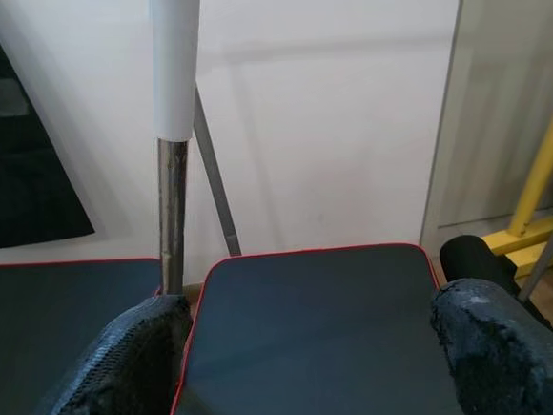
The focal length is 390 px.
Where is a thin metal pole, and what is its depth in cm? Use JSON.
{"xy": [172, 152], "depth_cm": 20.9}
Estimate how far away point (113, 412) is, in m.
0.07
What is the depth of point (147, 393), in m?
0.08
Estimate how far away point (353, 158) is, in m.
0.84
